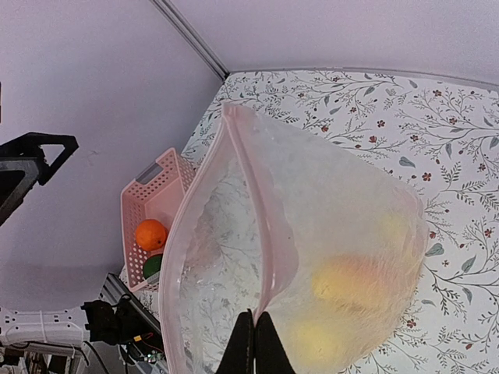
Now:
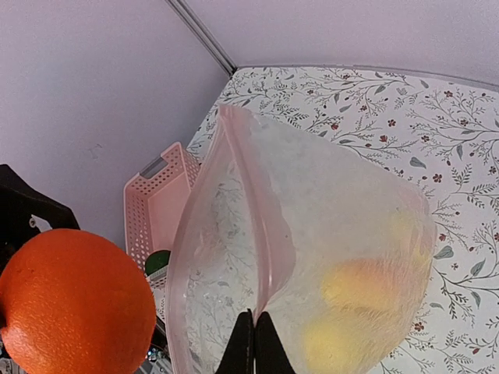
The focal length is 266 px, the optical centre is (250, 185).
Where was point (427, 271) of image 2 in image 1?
[418, 269]
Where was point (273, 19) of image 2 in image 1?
[263, 25]
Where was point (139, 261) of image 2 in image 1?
[137, 265]
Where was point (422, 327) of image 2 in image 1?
[414, 324]
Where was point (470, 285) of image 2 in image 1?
[461, 281]
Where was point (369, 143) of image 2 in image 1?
[359, 144]
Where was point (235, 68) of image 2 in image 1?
[227, 73]
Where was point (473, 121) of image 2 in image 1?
[462, 120]
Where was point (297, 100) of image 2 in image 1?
[288, 104]
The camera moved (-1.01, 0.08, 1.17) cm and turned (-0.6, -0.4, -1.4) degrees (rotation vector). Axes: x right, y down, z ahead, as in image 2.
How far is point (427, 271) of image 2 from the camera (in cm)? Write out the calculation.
In image 1: (418, 269)
Lens distortion: too large to triangulate
Estimated depth ≈ 31.8 cm
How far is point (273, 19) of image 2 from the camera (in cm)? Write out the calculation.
In image 1: (263, 25)
Lens distortion: too large to triangulate
Estimated depth ≈ 55.7 cm
